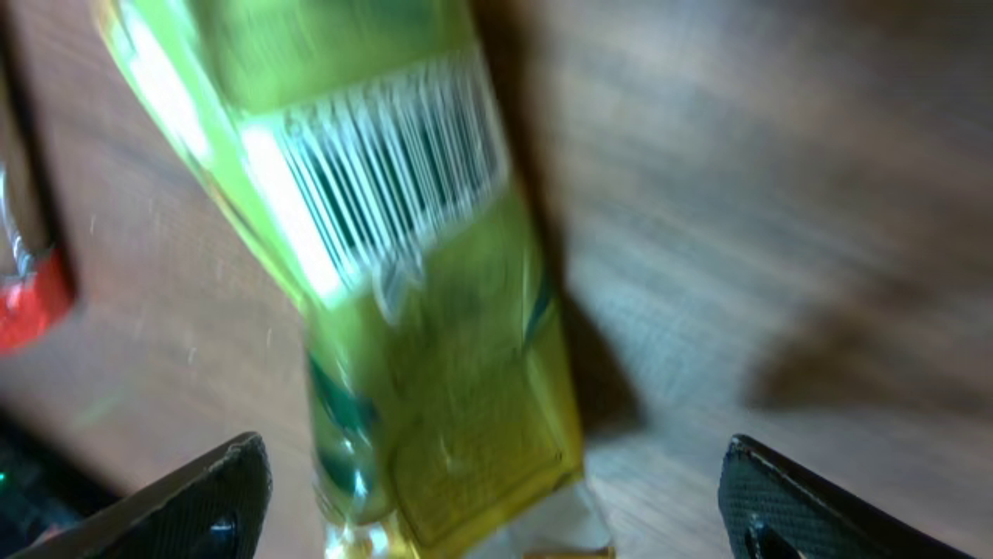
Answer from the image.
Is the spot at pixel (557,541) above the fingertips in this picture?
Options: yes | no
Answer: no
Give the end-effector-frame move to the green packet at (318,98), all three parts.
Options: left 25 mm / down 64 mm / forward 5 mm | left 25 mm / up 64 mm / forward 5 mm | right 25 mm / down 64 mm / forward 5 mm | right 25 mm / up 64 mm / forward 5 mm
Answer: left 25 mm / up 64 mm / forward 5 mm
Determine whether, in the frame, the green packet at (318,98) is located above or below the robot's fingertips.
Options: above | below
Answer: above
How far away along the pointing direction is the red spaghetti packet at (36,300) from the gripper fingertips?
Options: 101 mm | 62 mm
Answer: 101 mm
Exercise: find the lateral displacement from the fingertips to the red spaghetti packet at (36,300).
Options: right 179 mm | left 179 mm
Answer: left 179 mm
